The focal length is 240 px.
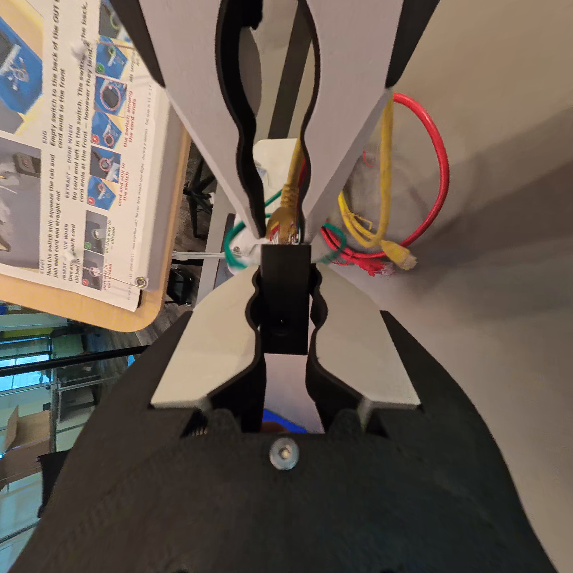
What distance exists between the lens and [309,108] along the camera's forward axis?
75 mm

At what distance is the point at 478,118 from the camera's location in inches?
7.69

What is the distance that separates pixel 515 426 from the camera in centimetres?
17.9

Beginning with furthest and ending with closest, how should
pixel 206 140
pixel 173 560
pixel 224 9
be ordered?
1. pixel 206 140
2. pixel 224 9
3. pixel 173 560

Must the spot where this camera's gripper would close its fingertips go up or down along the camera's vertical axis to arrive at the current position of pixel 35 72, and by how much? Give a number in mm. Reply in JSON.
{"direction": "up", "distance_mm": 180}

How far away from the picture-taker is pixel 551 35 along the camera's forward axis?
0.167 meters

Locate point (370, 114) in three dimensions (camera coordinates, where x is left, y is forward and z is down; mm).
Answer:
(-25, 71, -51)

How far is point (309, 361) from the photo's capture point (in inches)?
2.89

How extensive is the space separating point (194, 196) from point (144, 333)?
7.693 feet

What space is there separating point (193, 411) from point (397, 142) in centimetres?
28.5

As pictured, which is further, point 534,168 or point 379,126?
point 379,126

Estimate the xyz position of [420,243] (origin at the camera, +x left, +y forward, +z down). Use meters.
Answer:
(-0.126, 0.225, -0.040)

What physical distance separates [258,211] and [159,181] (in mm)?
165

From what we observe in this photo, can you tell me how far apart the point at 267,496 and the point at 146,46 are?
0.114 m

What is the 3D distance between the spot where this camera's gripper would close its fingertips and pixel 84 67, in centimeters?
26.6

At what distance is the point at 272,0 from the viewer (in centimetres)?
37.5

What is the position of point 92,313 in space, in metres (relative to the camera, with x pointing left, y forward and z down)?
(0.223, 0.276, 0.031)

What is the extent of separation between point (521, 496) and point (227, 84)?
12.03 inches

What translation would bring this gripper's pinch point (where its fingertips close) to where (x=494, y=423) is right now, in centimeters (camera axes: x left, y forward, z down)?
(-16.2, 4.5, 11.7)

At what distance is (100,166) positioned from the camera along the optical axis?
9.15 inches

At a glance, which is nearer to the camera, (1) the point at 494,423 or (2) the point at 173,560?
(2) the point at 173,560

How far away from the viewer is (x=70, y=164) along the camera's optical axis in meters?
0.234

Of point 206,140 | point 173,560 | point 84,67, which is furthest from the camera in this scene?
point 84,67

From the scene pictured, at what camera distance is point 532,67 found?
0.570ft

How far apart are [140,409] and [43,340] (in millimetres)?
6981

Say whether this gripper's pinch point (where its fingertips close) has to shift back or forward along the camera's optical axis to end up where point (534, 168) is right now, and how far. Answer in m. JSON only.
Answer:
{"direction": "forward", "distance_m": 0.030}

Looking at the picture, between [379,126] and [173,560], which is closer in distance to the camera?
[173,560]
